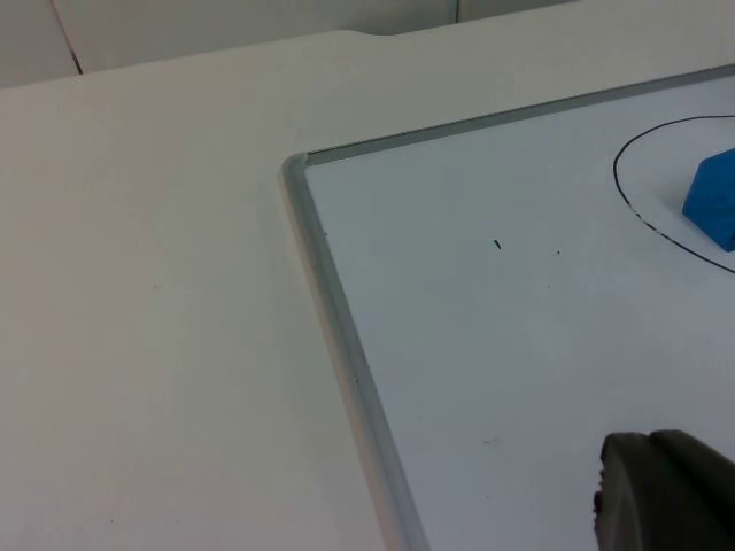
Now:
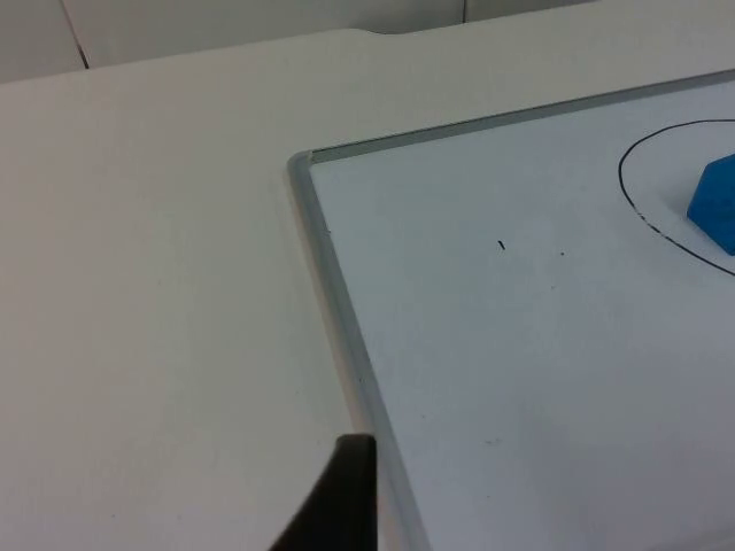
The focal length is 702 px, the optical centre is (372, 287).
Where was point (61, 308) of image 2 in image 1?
[57, 313]
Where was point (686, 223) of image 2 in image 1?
[681, 220]
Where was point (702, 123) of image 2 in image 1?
[696, 120]
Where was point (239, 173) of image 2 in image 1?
[234, 176]
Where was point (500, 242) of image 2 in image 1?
[496, 242]
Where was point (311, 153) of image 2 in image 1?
[306, 155]
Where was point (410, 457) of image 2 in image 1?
[408, 458]
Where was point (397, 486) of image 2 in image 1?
[396, 487]
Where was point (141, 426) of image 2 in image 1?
[139, 431]
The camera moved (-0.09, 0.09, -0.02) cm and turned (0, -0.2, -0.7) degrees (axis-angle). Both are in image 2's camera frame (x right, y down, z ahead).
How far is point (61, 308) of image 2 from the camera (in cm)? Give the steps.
Same point in image 1: (57, 313)
Lens distortion: small
Without the rotation = (57, 313) rotated by (0, 0.2, 0.7) degrees = (60, 309)
Shift in x = 60 - 61 = -1 px, too small to triangulate
Estimated depth ~ 49.6 cm
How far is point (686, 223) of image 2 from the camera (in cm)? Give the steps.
Same point in image 1: (681, 220)
Lens distortion: small
Without the rotation = (681, 220) rotated by (0, 0.2, 0.7) degrees = (685, 224)
Shift in x = 685 - 686 = -1 px, too small to triangulate
Estimated depth ~ 53.7 cm
